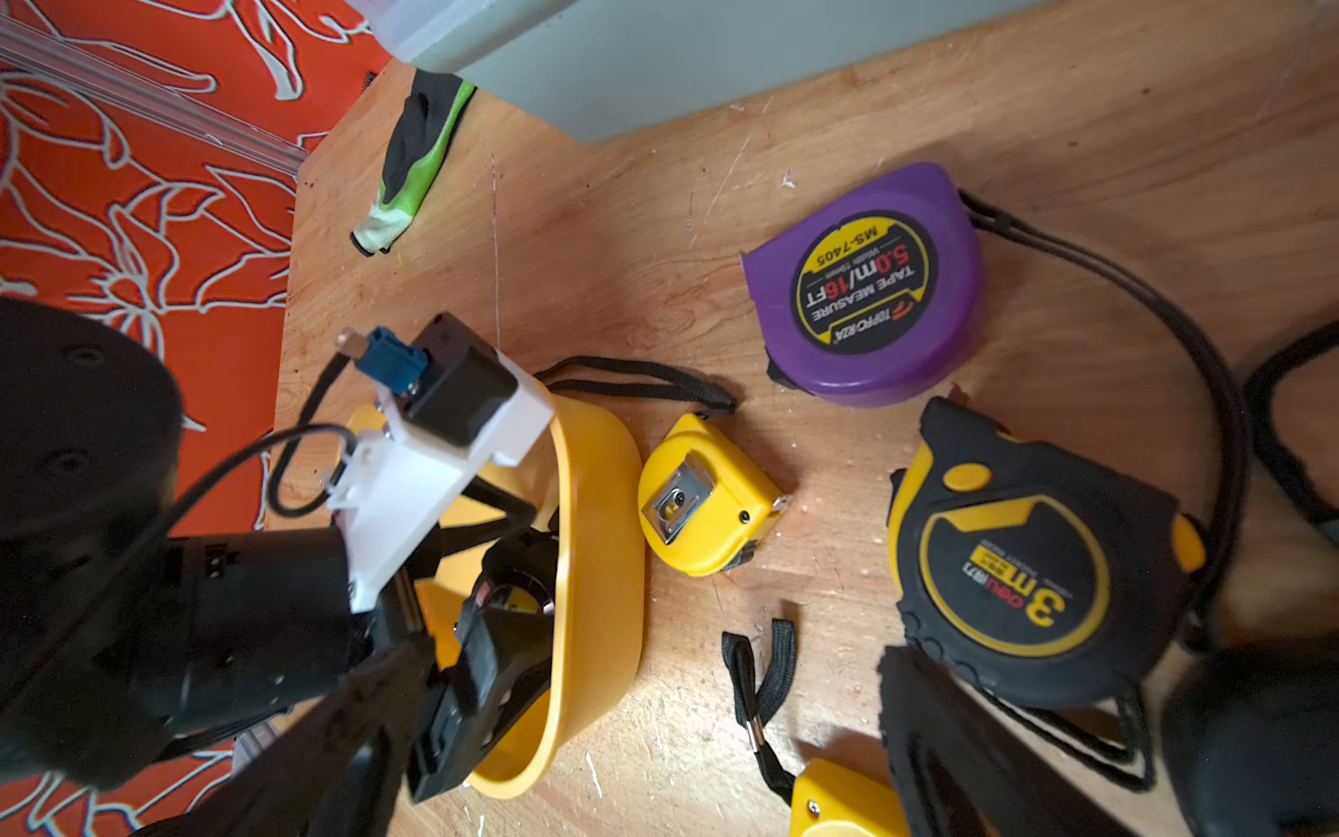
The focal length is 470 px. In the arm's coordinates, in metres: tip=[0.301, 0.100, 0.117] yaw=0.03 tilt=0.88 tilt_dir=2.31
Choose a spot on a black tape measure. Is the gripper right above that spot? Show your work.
Black tape measure: pixel (1048, 556)
Spot straight below the gripper: (832, 590)
Offset right in the picture ~ 0.065 m
Offset up in the picture ~ 0.021 m
Picture right, in the arm's axes = (cos(yaw), sin(yaw)) = (cos(0.03), sin(0.03)) = (1.000, 0.030)
Picture up, in the arm's axes = (-sin(yaw), cos(yaw)) = (-0.030, 1.000)
Move = offset right * picture right + offset up * picture up = 0.065 * (1.000, 0.030) + 0.021 * (-0.030, 1.000) = (0.064, 0.023) m
New position = tip + move = (0.301, 0.100) + (0.064, 0.023) = (0.365, 0.123) m
Length of the move = sqrt(0.064**2 + 0.023**2) = 0.068 m
Lined up (within 0.02 m)? 0.068 >= 0.02, so no
